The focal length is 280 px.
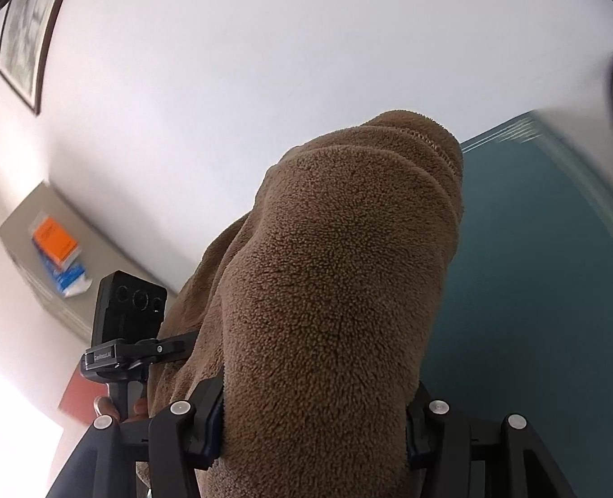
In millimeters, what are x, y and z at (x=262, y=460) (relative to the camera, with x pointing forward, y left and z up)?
(62, 13, -61)

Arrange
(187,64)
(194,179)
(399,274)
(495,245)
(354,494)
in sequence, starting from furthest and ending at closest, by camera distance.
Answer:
(194,179) → (187,64) → (495,245) → (399,274) → (354,494)

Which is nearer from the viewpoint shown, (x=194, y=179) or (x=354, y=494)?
(x=354, y=494)

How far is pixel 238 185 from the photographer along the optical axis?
2.118 ft

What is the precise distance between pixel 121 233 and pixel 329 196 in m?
1.269

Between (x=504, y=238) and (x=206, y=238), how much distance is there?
78.5 centimetres

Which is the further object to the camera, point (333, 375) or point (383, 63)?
point (383, 63)

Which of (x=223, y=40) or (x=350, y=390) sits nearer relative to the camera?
(x=350, y=390)

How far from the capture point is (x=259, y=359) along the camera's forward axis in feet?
0.250

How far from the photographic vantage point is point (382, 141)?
4.26 inches

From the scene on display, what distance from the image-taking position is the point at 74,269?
100.4 centimetres

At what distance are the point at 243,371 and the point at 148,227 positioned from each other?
1014 mm

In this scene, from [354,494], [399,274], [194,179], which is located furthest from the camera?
[194,179]

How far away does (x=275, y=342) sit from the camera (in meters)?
0.077

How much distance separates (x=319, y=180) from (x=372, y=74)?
1.293 ft

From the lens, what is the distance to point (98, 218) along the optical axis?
104.2cm

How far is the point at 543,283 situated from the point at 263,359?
0.301 m

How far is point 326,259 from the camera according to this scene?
84 millimetres

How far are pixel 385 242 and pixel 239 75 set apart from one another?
19.54 inches

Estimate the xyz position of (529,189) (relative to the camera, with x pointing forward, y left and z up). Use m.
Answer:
(0.307, -0.329, 0.097)

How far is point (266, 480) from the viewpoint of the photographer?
59 mm

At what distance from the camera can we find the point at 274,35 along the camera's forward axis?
0.361 m

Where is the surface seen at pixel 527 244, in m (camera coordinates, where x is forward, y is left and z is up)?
(0.265, -0.273, 0.013)
